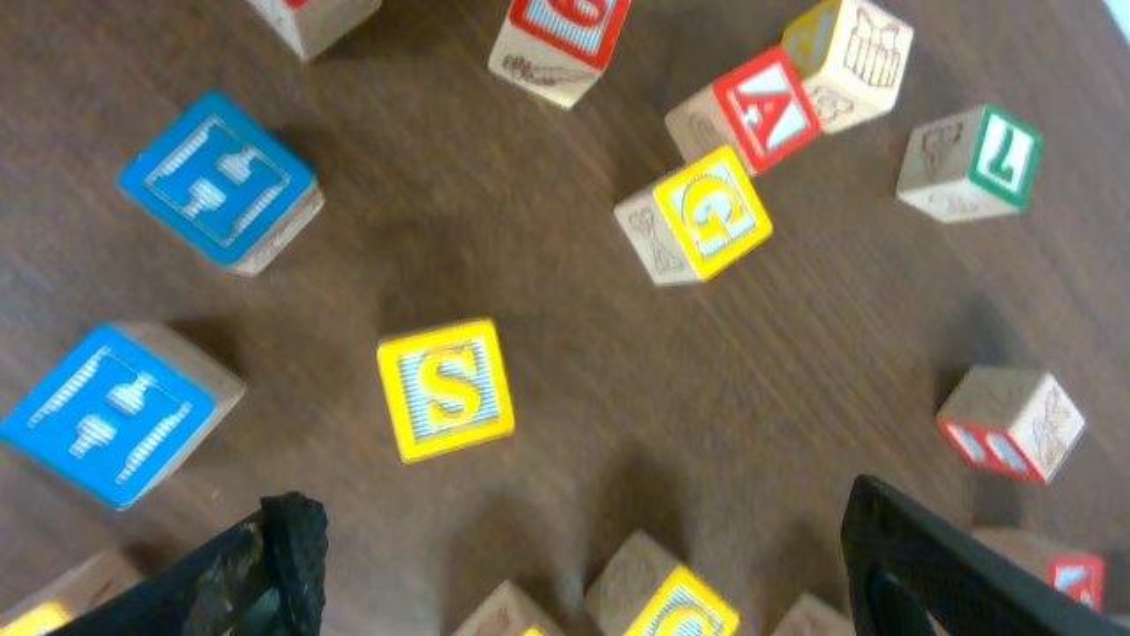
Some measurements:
> Set the gripper width for the different yellow cube at (442,363): how wide is it? Use a full sentence.
The real-world width of the different yellow cube at (442,363) is close to 3.0cm.
